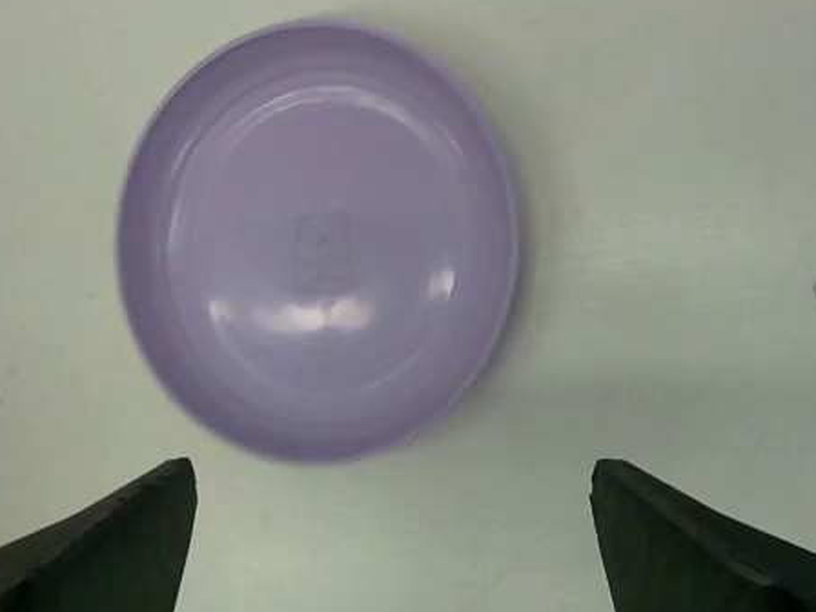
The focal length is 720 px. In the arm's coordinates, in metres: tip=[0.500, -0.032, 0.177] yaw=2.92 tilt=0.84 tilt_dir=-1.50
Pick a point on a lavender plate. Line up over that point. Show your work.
Lavender plate: pixel (317, 259)
Spot straight below the gripper: (518, 395)
Offset right in the image ≈ -0.094 m
Offset up in the image ≈ 0.064 m
Image right, in the arm's axes = (cos(yaw), sin(yaw)) = (cos(2.92), sin(2.92)) = (-0.976, 0.220)
Image up, in the arm's axes = (-sin(yaw), cos(yaw)) = (-0.220, -0.976)
Move = offset right × image right + offset up × image up = -0.094 × (-0.976, 0.220) + 0.064 × (-0.220, -0.976) = (0.078, -0.083) m
New position = tip + move = (0.500, -0.032) + (0.078, -0.083) = (0.578, -0.115) m
Distance to move = √(0.078² + (-0.083)²) = 0.114 m
Already lined up (within 0.02 m)? 0.114 ≥ 0.02, so no
